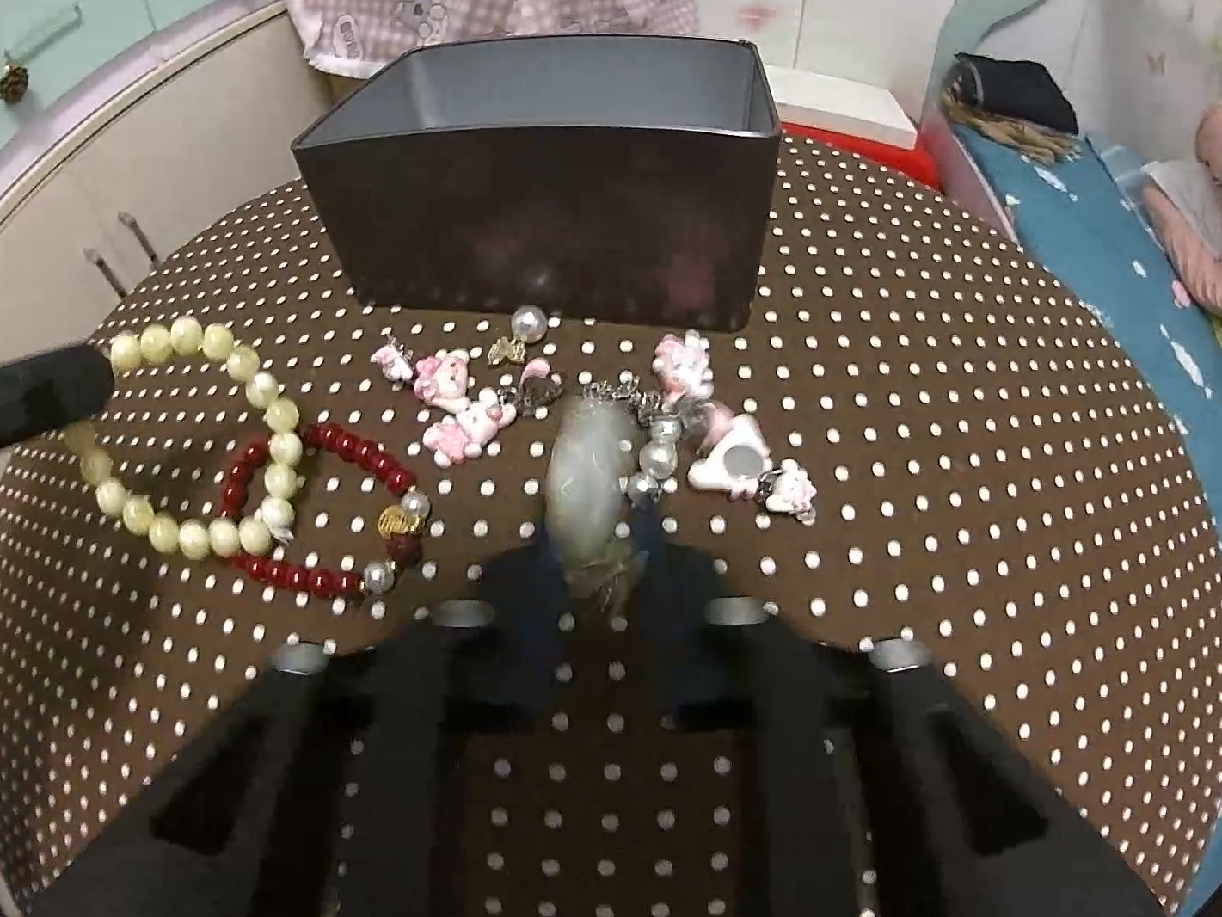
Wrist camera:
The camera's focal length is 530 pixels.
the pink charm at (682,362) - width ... 1.6 centimeters
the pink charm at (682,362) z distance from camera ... 15.3 centimeters
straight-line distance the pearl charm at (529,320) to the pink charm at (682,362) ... 4.8 centimeters
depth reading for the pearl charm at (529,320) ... 16.2 centimeters
